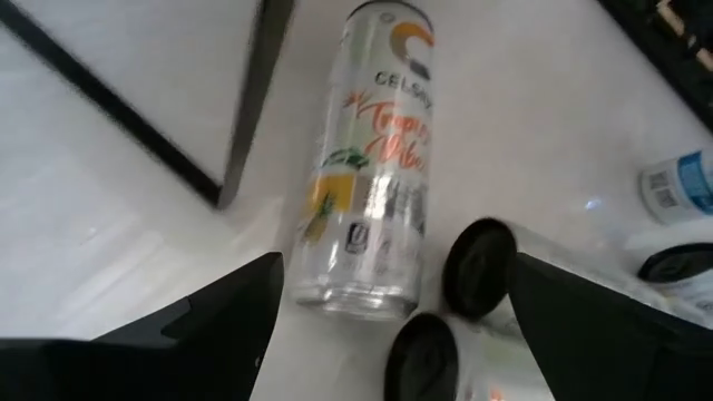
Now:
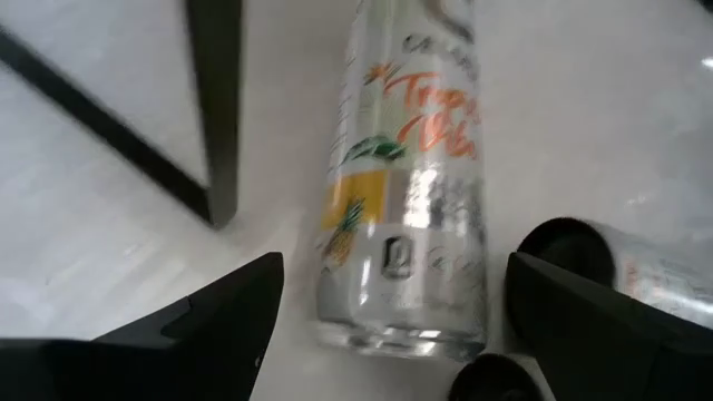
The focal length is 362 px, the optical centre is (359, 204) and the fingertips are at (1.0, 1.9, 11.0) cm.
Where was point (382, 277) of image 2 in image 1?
[345, 252]
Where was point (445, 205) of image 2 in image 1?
[395, 203]
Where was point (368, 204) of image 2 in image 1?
[339, 199]
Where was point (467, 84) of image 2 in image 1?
[421, 112]
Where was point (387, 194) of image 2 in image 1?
[353, 192]
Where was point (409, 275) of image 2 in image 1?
[364, 251]
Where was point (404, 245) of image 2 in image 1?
[363, 229]
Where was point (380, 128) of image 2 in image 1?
[352, 143]
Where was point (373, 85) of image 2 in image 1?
[349, 108]
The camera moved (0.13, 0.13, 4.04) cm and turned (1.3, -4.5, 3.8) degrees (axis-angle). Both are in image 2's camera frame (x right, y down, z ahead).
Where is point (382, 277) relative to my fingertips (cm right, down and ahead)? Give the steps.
Same point in image 1: (345, 252)
Lens distortion: small
Without the rotation = (345, 252) rotated by (-1.3, 4.5, -3.8) degrees = (377, 260)
Parallax in y = 260 − 277 = -17 px
Pixels from centre = 260 − 204 = 56 px
Depth = (focal length × move down − pixels from centre × move ahead) ÷ parallax = (362 × 0.13 − 56 × 4.04) ÷ (-17) = (47.06 − 226.24) ÷ (-17) = -179.18 ÷ (-17) = 10.5 cm
Right of the camera = (x − centre x) × depth ÷ focal length = (382 − 359) × 10.5 ÷ 362 = 0.7 cm
Down from the camera = (y − centre y) × depth ÷ focal length = (277 − 204) × 10.5 ÷ 362 = 2.1 cm
Offset = (right, down, depth) − fingertips = (0.7, 2.1, 10.5) − (1.0, 1.9, 11.0) = (-0.3, 0.2, -0.5) cm
Between the fingers? yes
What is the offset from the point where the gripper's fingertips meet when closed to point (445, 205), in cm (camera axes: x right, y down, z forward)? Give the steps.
Same point in image 1: (395, 203)
Lens distortion: small
Without the rotation = (395, 203) rotated by (-1.3, 4.5, -3.8) degrees = (424, 208)
Parallax in x = 424 − 445 = -21 px
Pixels from centre = 424 − 359 = 65 px
Depth = (focal length × move right − pixels from centre × move ahead) ÷ parallax = (362 × 0.13 − 65 × 4.04) ÷ (-21) = (47.06 − 262.6) ÷ (-21) = -215.54 ÷ (-21) = 10.3 cm
Right of the camera = (x − centre x) × depth ÷ focal length = (445 − 359) × 10.3 ÷ 362 = 2.4 cm
Down from the camera = (y − centre y) × depth ÷ focal length = (205 − 204) × 10.3 ÷ 362 = 0.0 cm
Offset = (right, down, depth) − fingertips = (2.4, 0.0, 10.3) − (1.0, 1.9, 11.0) = (1.4, -1.9, -0.7) cm
Between the fingers? no
